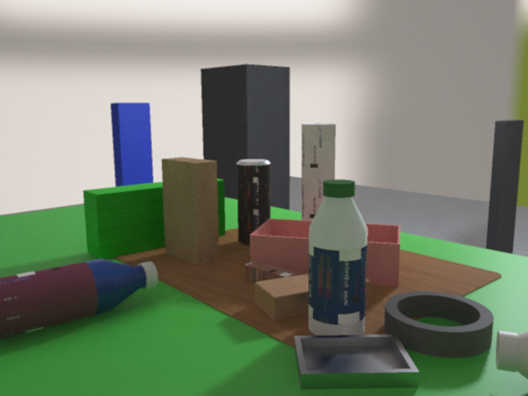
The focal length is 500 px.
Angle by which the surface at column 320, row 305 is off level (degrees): 90
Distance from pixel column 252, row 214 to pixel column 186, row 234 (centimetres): 11.9
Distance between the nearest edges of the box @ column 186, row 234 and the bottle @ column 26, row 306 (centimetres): 11.4
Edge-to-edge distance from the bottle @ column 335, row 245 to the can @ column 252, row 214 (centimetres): 27.8
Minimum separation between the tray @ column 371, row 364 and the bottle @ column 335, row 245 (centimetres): 1.4
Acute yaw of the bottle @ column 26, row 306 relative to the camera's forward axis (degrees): 52
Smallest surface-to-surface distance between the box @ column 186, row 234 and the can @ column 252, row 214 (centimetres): 7.4
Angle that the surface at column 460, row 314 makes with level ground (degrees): 90
